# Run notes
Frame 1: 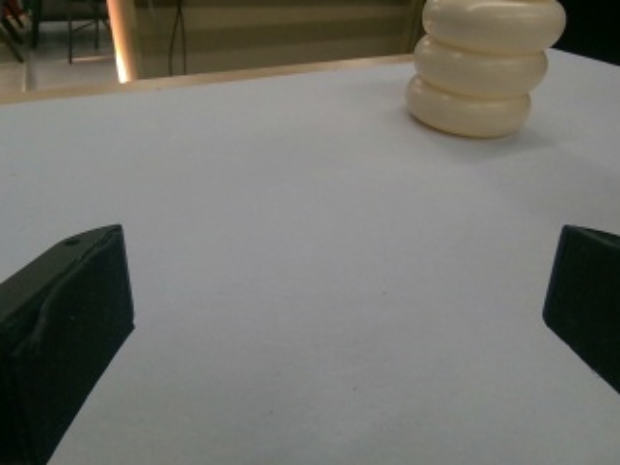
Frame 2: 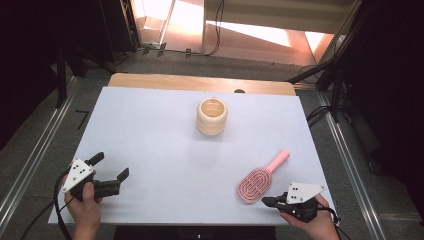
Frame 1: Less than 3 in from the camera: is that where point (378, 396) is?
no
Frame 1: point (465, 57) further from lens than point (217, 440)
yes
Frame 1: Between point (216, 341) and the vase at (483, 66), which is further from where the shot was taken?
vase at (483, 66)
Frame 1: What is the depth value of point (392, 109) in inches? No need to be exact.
16
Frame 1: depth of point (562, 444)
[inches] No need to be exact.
6
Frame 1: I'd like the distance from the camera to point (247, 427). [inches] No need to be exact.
6
